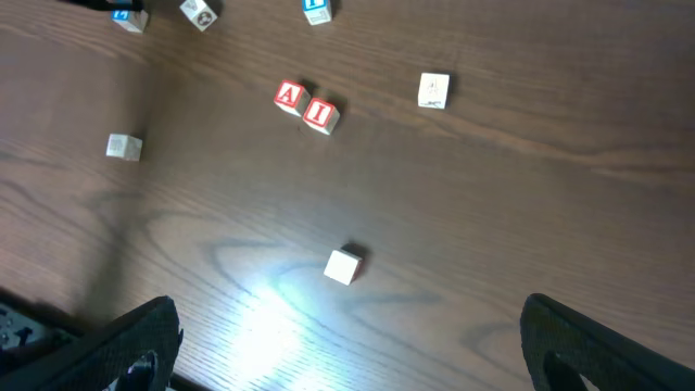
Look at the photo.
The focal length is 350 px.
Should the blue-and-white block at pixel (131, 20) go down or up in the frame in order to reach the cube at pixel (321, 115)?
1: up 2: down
2
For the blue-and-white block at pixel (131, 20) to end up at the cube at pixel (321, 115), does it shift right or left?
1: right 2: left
1
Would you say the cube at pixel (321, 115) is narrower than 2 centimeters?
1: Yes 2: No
2
